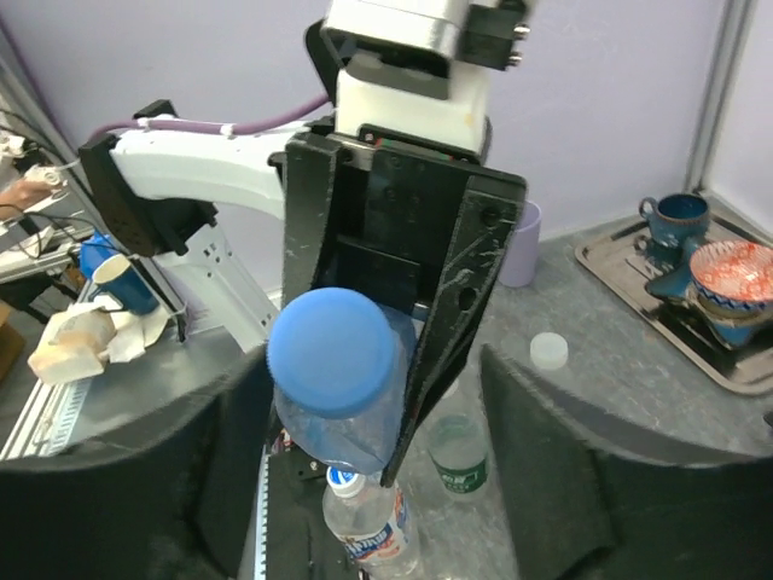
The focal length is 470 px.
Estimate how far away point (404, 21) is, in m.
0.14
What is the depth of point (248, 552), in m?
0.57
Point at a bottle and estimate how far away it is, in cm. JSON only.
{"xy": [368, 516], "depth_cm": 41.9}
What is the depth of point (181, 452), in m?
0.08
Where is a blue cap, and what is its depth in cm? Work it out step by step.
Location: (331, 351)
Edge pixels: (287, 306), (377, 396)
Size in the image = sqrt((377 - 287)**2 + (396 - 306)**2) = 127 px
Real size ~ 3.2 cm
Depth = focal length * real size / size in the image = 470 * 3.2 / 127 = 11.8 cm
